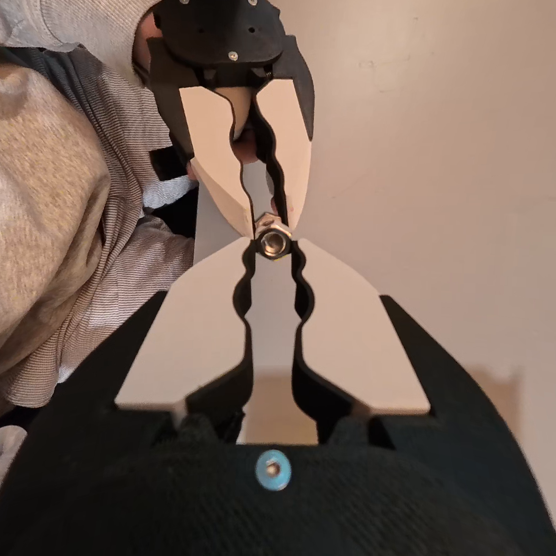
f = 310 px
Next, the distance between point (13, 95) and point (308, 38). Give it in centimetres. approx. 26.7 centimetres
At what distance from the camera does point (445, 192) appear? Give it in centimetres. approx. 31.1 centimetres
what is distance of point (414, 139) to the camera
Give it in centimetres. approx. 30.3 centimetres
Tell me the distance between the camera and point (332, 178). Give it in centimetres. approx. 30.0 centimetres
What is the distance between the camera and point (13, 95)? Give it in centimetres. approx. 24.0 centimetres
checking depth order, point (291, 139) or point (308, 38) nearer the camera? point (291, 139)
Checking: how far is point (109, 33) from my camera right now? Give it in centimetres. approx. 20.9 centimetres
How distant is point (414, 139) from point (332, 178)? Give it in centimetres. approx. 9.4 centimetres
